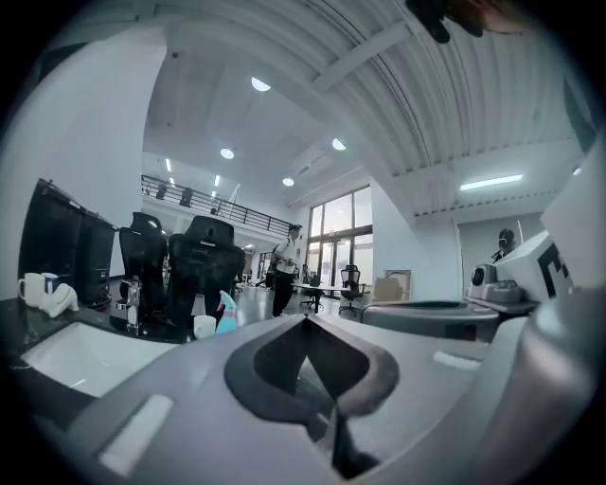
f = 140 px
Along the viewing direction, how far away is the spray bottle at (227, 315)?
=> Estimated at 1.3 ft.
Calculate the distance from the spray bottle at (227, 315) to the point at (424, 176).
=> Somewhere around 9.6 ft.
Estimate the camera's range to the point at (310, 126).
=> It's about 12.2 ft away.
Need the farther of the point at (265, 157) and the point at (301, 113) from the camera.
=> The more distant is the point at (265, 157).
Checking: how far is the point at (240, 140) from my camera right now?
=> The camera is 14.3 ft from the point at (240, 140).
Under 10 ft from the camera, the point at (285, 196)?
=> no
I want to know how far the point at (315, 252) is from the camera.
=> 20.5 ft or so.
how far away is the point at (285, 196) from the point at (240, 140)
=> Around 11.4 ft.
